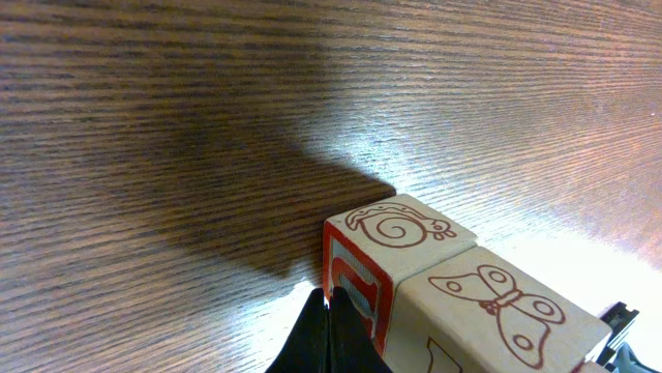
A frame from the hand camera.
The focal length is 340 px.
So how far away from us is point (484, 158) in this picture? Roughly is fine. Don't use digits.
one hundred thirty-three millimetres
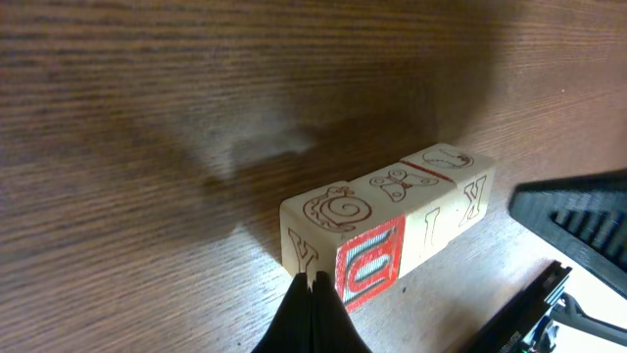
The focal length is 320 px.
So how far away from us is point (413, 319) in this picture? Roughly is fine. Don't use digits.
two hundred twelve millimetres
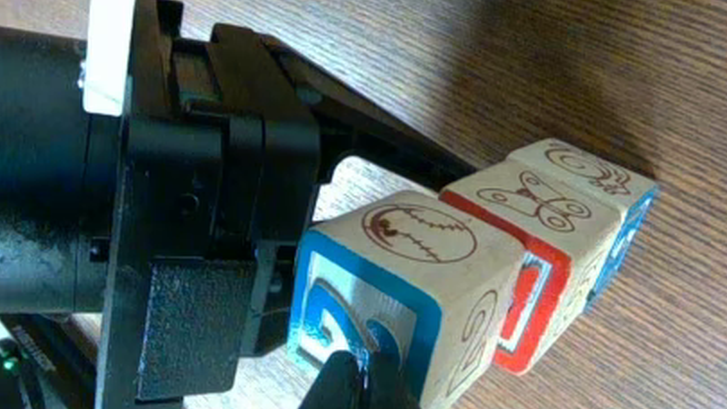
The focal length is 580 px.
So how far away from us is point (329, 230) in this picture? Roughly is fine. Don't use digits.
ninety-seven millimetres
